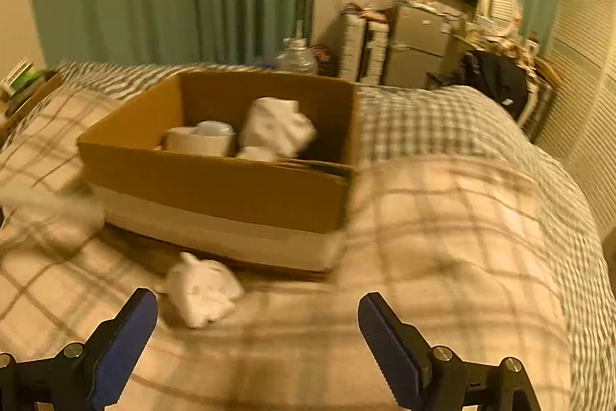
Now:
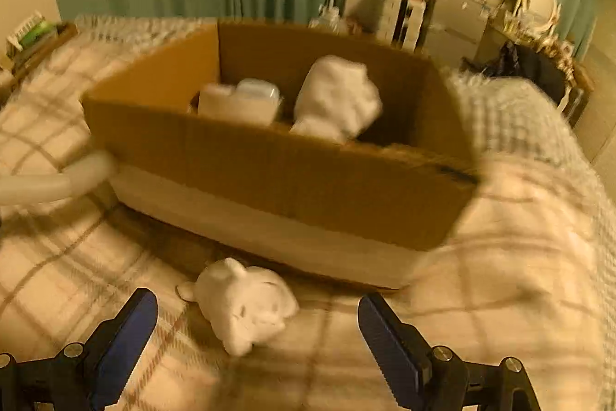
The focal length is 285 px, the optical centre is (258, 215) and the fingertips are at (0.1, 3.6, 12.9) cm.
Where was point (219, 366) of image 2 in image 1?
[184, 340]
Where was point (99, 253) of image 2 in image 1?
[92, 260]
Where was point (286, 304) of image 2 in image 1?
[232, 287]
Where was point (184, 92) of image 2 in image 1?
[155, 133]
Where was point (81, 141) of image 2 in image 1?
[75, 175]
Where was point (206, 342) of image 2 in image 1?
[175, 323]
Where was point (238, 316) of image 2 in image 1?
[193, 294]
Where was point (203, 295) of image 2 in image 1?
[170, 287]
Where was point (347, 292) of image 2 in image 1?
[282, 277]
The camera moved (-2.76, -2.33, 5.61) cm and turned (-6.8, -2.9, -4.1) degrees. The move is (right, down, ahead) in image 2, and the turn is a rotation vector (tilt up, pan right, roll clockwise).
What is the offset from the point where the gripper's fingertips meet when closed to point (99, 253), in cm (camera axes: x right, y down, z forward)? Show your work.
In image 1: (92, 260)
Lens distortion: noticeable, but triangulation still works here
With the camera's turn undone = (92, 260) rotated by (6.8, 2.9, 4.1) degrees = (111, 214)
Parallax in y = 214 - 253 = -39 px
Pixels from centre = 214 - 215 = -1 px
Depth = (focal length × move down - pixels from centre × move ahead) / parallax = (285 × (-2.33) - (-1) × 5.61) / (-39) = (-664.05 - (-5.61)) / (-39) = -658.44 / (-39) = 16.9 cm
Right of the camera ≈ -10.7 cm
Down from the camera ≈ 2.6 cm
From the fingertips = (right, down, depth) - fingertips = (-10.7, 2.6, 16.9) - (0.1, 3.6, 12.9) = (-10.8, -1.0, 4.0) cm
Between the fingers? no
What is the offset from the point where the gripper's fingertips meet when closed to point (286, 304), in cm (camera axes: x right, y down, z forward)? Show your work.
In image 1: (232, 287)
Lens distortion: small
With the camera's turn undone = (232, 287) rotated by (6.8, 2.9, 4.1) degrees = (243, 250)
Parallax in y = 250 - 304 = -54 px
Pixels from centre = 250 - 215 = 35 px
Depth = (focal length × move down - pixels from centre × move ahead) / parallax = (285 × (-2.33) - 35 × 5.61) / (-54) = (-664.05 - 196.35) / (-54) = -860.4 / (-54) = 15.9 cm
Right of the camera ≈ 1.6 cm
Down from the camera ≈ 5.2 cm
From the fingertips = (right, down, depth) - fingertips = (1.6, 5.2, 15.9) - (0.1, 3.6, 12.9) = (1.5, 1.6, 3.0) cm
Between the fingers? no
